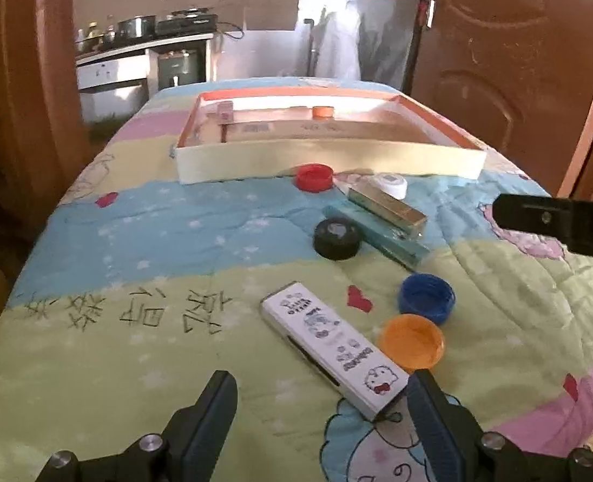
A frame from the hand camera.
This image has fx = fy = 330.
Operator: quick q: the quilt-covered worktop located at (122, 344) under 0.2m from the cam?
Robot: Yes.
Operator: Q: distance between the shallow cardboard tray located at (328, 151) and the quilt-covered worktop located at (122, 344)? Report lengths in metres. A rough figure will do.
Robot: 0.21m.
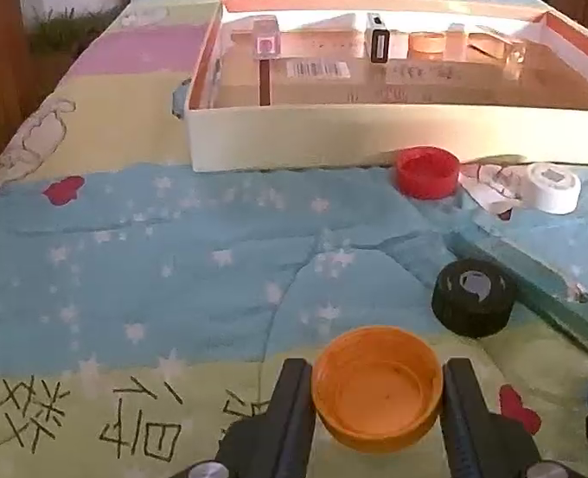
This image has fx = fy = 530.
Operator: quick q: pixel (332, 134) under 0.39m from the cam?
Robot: Yes.
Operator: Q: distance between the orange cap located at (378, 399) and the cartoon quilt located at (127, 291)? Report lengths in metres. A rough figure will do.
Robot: 0.11m.
